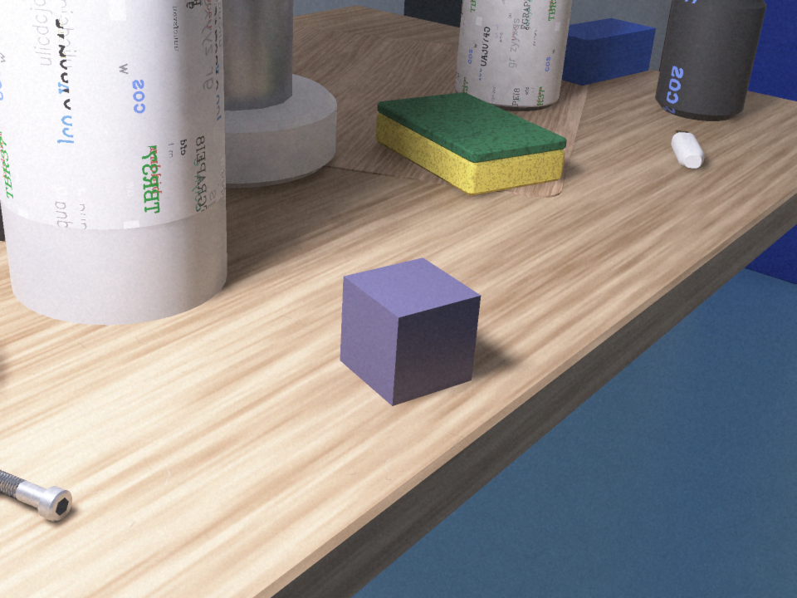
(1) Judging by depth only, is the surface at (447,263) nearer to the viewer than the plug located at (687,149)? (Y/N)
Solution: Y
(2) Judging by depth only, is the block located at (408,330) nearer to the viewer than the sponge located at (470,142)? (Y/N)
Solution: Y
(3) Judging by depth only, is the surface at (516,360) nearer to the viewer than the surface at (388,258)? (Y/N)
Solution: Y
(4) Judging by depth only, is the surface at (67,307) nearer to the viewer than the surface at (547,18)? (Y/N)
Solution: Y
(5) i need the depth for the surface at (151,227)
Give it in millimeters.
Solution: Maybe 367 millimetres.
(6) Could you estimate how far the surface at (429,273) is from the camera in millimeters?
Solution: 356 millimetres.
